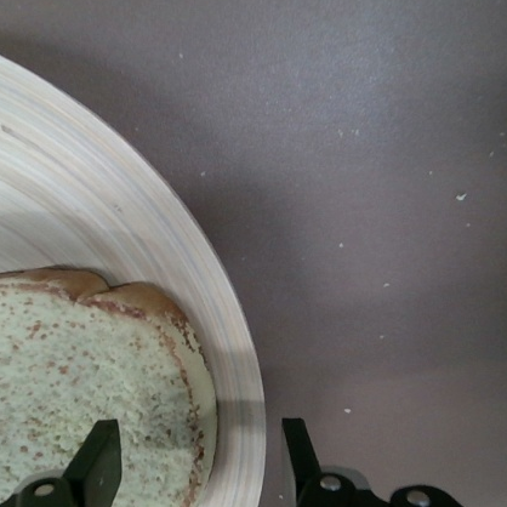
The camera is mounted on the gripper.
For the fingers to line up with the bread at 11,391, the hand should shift 7 centimeters left.
